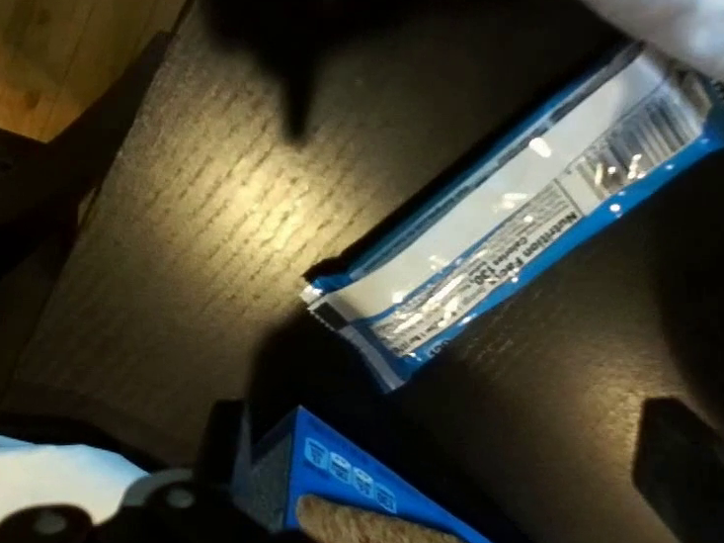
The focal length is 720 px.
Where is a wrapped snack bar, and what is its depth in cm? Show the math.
Location: (520, 217)
Opposite edges: (345, 338), (702, 75)
Size in the image = sqrt((702 - 345)^2 + (338 - 75)^2) = 443 px
Real size: about 13.8 cm
Distance from the camera = focal length * real size / size in the image = 720 * 13.8 / 443 = 22.4 cm
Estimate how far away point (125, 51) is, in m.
1.04
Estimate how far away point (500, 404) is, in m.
0.29
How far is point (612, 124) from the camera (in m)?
0.22
